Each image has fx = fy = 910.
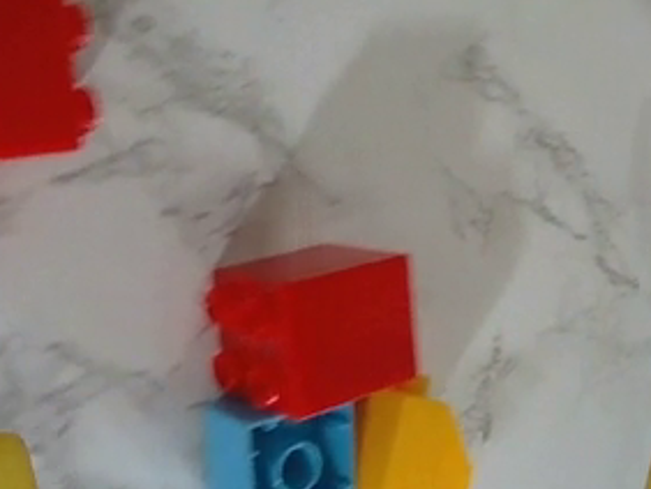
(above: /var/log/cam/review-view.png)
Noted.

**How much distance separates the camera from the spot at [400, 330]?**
The spot at [400, 330] has a depth from the camera of 0.222 m.

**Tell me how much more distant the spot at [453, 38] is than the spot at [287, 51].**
The depth gap between the spot at [287, 51] and the farther spot at [453, 38] is 0.037 m.

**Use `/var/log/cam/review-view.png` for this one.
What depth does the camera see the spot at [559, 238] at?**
From the lens, the spot at [559, 238] is about 0.308 m away.

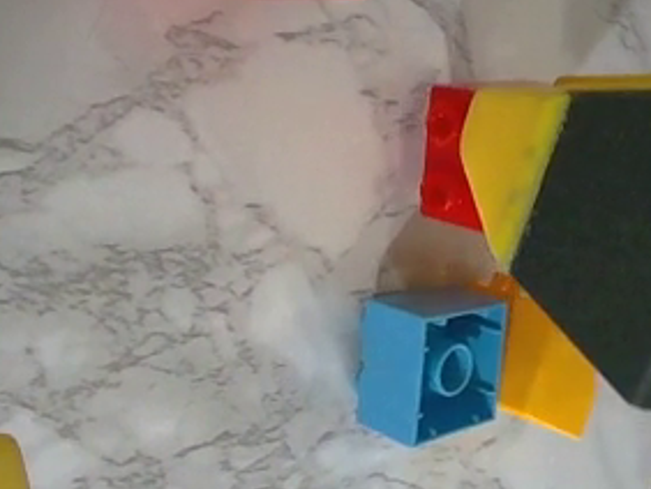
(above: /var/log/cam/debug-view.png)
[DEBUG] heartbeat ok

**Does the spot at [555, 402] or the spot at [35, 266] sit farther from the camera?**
Depth comparison of the spot at [555, 402] and the spot at [35, 266]: the farther is the spot at [555, 402].

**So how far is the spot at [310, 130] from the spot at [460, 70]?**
The 3D distance between the spot at [310, 130] and the spot at [460, 70] comes to 0.053 m.

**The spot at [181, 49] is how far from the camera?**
The estimated depth of the spot at [181, 49] from the camera is 0.175 m.

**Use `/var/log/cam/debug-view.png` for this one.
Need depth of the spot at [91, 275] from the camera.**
Measured from the camera, the spot at [91, 275] is 0.172 m away.

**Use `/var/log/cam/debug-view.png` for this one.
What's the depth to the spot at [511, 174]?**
In camera coordinates, the spot at [511, 174] has a depth of 0.169 m.

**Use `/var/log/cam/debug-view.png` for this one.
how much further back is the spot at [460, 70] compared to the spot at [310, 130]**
The depth of the spot at [460, 70] minus the depth of the spot at [310, 130] comes out to 0.031 m.

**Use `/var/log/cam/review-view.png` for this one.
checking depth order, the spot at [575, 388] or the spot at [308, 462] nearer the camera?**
Checking the spot at [575, 388] against the spot at [308, 462], the one with less depth is the spot at [308, 462].

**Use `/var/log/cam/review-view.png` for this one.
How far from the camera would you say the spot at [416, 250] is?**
The depth of the spot at [416, 250] is 0.267 m.

